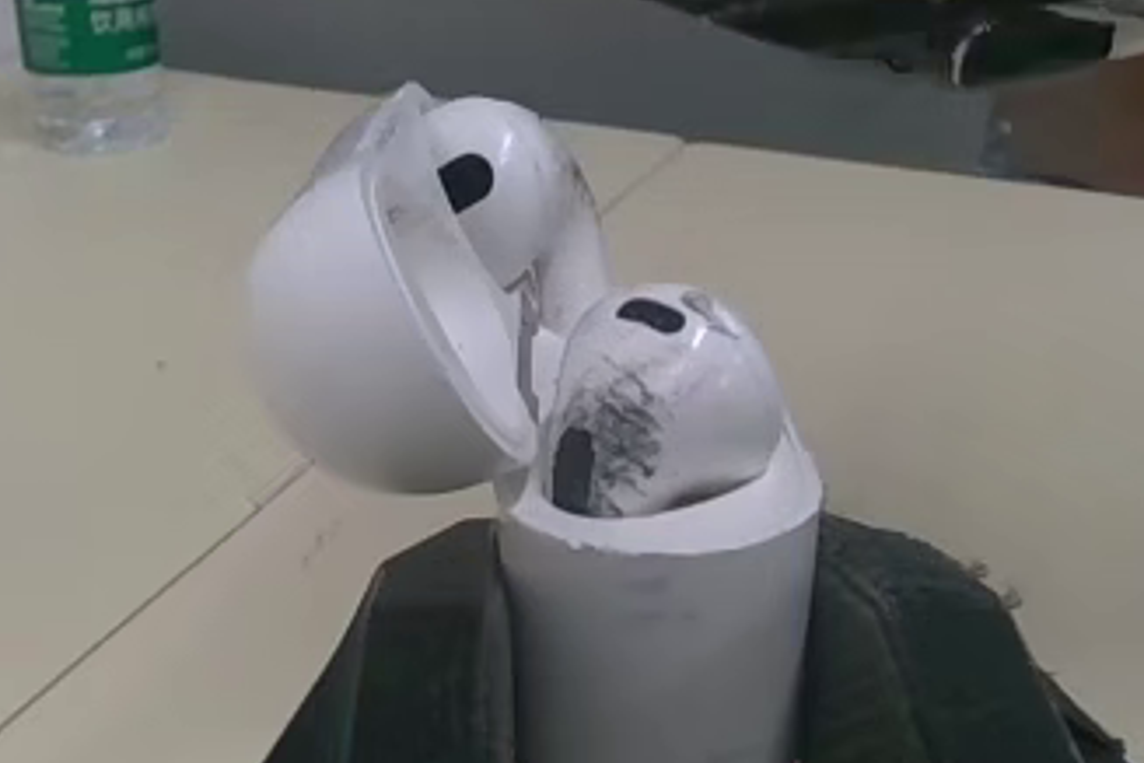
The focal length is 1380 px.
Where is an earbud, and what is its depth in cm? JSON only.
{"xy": [666, 418], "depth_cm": 7.8}
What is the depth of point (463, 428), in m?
0.092
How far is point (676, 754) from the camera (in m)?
0.084
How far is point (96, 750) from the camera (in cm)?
27.1
